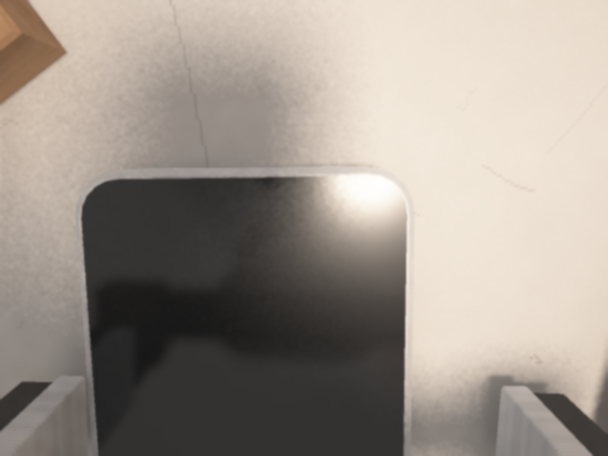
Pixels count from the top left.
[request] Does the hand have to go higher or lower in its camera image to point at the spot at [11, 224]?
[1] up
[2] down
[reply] 1
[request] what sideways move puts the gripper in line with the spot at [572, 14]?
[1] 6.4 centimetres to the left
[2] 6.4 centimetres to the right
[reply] 2
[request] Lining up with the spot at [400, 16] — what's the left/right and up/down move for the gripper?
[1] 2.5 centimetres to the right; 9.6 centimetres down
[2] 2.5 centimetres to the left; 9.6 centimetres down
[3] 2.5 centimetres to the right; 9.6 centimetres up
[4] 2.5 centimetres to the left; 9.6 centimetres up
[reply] 3
